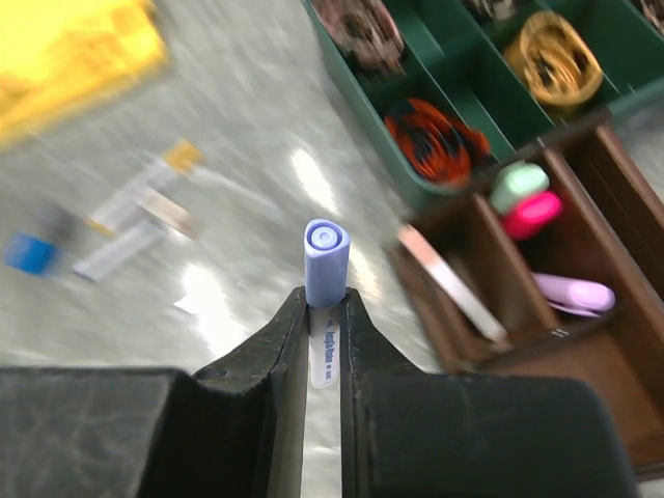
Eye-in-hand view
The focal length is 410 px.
Q1. What is the distance between the camera and the point at (306,134)?
A1. 409 mm

Q2. The point at (178,32) and the brown wooden organiser located at (569,360): distance?
A2. 498 mm

Q3. Give me the range from the camera to the lilac-blue cap located at (326,257).
A3. 109 mm

Q4. Going by depth from the camera, is the brown wooden organiser located at (569,360) the nearer one relative to the point at (285,408)? Yes or no?
A4. no

Q5. From the camera, how far is the point at (314,440)?
A5. 332 mm

Q6. What's the range from the camera to the point at (178,32)?
A6. 460 mm

Q7. Please estimate how far the point at (285,408) lies from the lilac-blue cap located at (326,257).
A7. 40 mm

